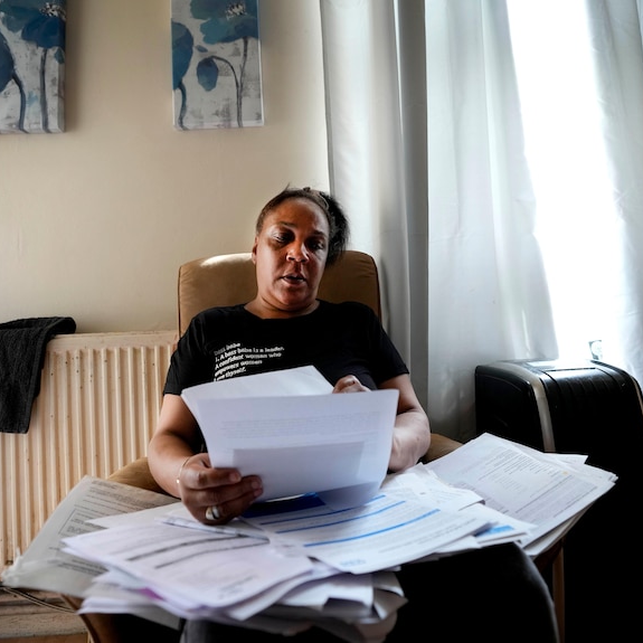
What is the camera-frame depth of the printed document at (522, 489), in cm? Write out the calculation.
Edge pixels: (427, 466), (615, 480)
Physical span across the line of sight: about 27.7 cm
Apparent span = sqrt((615 - 427)^2 + (480 - 466)^2) = 189 px
Focal length: about 510 px
Depth = focal length * physical span / apparent span = 510 * 27.7 / 189 = 74.7 cm
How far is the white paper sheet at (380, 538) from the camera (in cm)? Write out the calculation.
Edge pixels: (247, 519), (486, 524)
Physical span across the line of sight: about 26.2 cm
Apparent span = sqrt((486 - 247)^2 + (524 - 519)^2) = 239 px
Depth = focal length * physical span / apparent span = 510 * 26.2 / 239 = 55.9 cm
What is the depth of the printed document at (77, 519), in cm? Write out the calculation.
Edge pixels: (2, 581), (172, 499)
Physical span across the line of sight: about 21.6 cm
Apparent span = sqrt((172 - 2)^2 + (581 - 499)^2) = 189 px
Depth = focal length * physical span / apparent span = 510 * 21.6 / 189 = 58.3 cm
